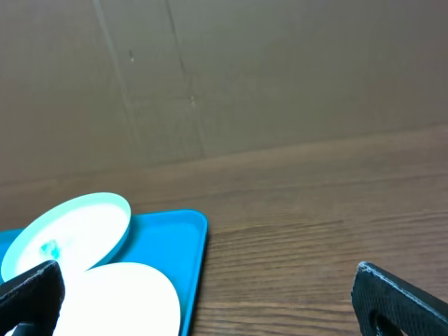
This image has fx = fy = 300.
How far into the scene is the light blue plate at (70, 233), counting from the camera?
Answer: 46.1 cm
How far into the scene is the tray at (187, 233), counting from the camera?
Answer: 42.3 cm
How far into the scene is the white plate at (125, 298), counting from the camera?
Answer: 33.3 cm
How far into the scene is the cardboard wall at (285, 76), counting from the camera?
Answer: 55.9 cm
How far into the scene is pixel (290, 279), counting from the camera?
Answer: 32.2 cm
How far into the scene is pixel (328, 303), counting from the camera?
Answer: 28.9 cm
